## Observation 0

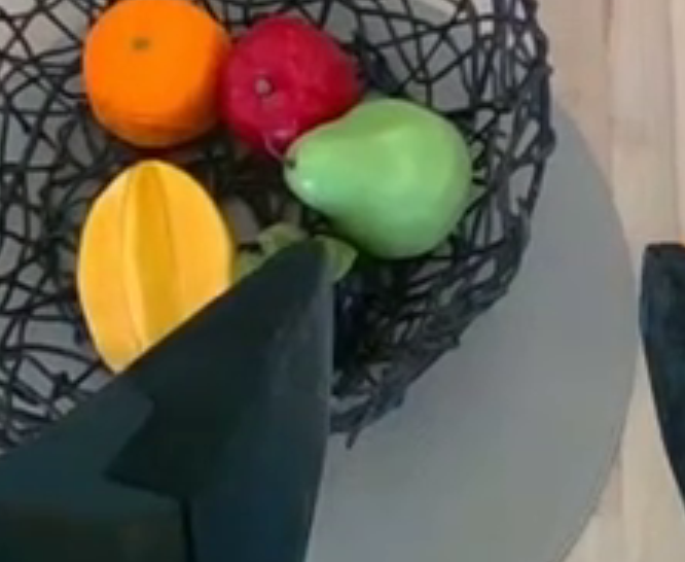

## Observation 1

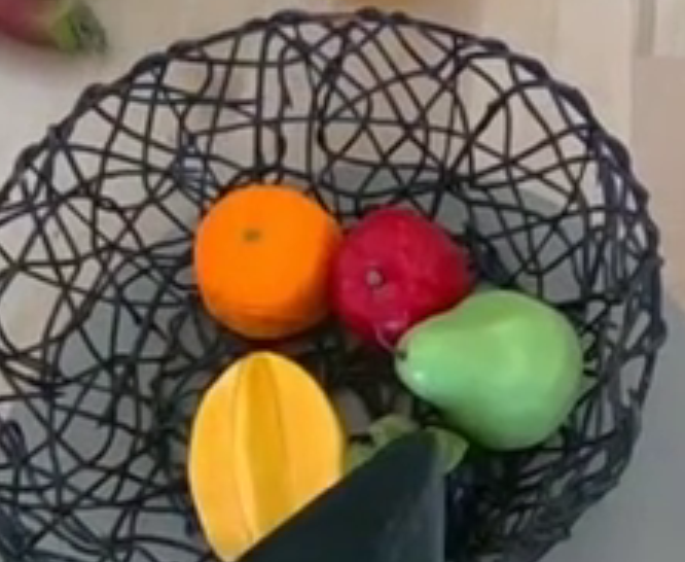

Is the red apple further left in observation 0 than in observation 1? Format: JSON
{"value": "yes"}

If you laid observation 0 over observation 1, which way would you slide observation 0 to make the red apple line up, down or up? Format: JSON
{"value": "down"}

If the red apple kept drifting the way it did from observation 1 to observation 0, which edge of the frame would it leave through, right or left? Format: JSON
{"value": "left"}

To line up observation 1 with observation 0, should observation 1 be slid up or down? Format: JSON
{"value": "up"}

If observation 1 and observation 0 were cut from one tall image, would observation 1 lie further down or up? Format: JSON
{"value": "up"}

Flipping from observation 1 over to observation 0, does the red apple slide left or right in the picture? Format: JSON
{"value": "left"}

